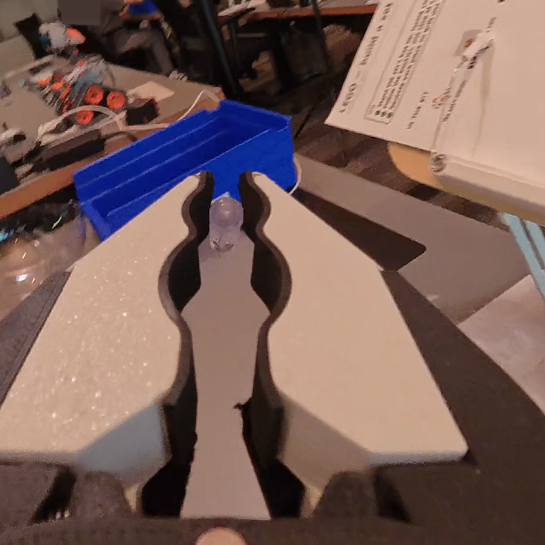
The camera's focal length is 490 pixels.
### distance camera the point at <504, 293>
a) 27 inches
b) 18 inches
b

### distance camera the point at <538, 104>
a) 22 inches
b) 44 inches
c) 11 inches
c

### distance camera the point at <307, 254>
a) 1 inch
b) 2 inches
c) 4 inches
c

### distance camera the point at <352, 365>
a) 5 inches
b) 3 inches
b

